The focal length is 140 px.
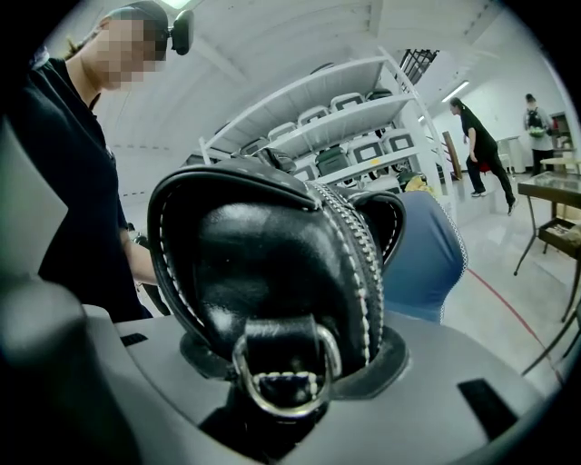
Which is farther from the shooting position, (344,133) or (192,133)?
(192,133)

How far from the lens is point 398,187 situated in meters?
0.875

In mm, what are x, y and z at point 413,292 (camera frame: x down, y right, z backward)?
(202, 407, -345)

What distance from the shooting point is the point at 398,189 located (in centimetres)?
87.5

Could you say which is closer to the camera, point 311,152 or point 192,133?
point 311,152

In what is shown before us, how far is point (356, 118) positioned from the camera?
0.881m

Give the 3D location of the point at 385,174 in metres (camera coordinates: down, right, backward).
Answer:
(-0.646, 1.056, -1.300)

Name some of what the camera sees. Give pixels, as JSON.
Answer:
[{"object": "metal ring", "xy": [283, 369]}]

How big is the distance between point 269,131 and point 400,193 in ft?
5.262

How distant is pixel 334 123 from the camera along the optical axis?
0.881 m

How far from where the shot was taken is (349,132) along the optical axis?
116.5cm

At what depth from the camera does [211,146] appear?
1235mm

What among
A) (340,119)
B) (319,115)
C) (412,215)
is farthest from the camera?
(319,115)

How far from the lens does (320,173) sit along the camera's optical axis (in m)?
1.158

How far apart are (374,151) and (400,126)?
579 mm

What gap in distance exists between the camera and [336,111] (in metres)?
0.901

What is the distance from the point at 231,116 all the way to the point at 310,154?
1.511 meters

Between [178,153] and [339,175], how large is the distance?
120.79 inches
